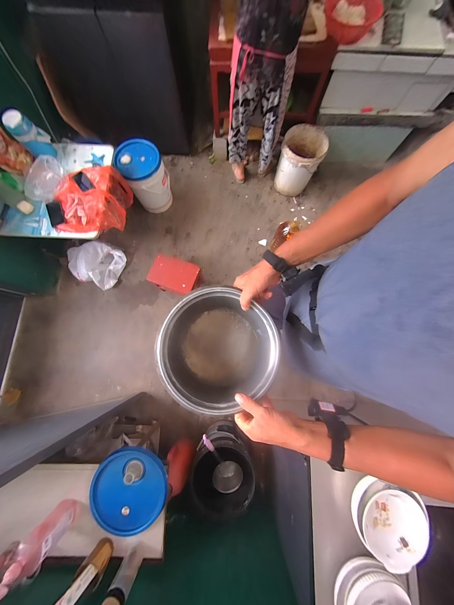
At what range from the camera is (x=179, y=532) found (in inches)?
33.83

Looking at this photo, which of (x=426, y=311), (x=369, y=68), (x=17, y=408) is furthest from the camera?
(x=17, y=408)

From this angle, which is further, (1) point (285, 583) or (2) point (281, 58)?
(2) point (281, 58)

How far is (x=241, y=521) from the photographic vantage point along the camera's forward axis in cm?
95.7

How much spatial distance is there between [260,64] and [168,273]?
114.5 cm

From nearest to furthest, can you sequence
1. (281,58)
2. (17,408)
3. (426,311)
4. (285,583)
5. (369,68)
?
1. (426,311)
2. (285,583)
3. (281,58)
4. (369,68)
5. (17,408)

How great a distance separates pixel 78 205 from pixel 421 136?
264.3 cm

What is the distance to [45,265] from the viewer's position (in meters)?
1.389

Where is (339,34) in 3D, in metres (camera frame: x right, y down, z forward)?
(0.650, -1.546, 1.122)

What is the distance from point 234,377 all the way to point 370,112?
2113 millimetres

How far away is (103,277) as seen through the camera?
1.525 m

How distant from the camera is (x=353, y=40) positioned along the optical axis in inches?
44.21

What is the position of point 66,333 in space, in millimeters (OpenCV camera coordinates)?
(-1207, 233, 1461)

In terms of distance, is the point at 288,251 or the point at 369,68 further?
the point at 369,68

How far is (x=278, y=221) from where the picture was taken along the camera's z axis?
1652 millimetres

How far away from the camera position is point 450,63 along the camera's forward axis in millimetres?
1249

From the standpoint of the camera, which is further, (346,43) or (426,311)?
(346,43)

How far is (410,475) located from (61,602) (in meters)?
1.125

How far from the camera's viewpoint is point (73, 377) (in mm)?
1404

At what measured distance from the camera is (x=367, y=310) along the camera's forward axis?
0.279 meters

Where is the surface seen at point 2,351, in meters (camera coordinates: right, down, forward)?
(-1.619, 0.350, 1.402)

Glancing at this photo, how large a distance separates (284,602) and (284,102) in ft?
7.569

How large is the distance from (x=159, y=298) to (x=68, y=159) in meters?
0.963
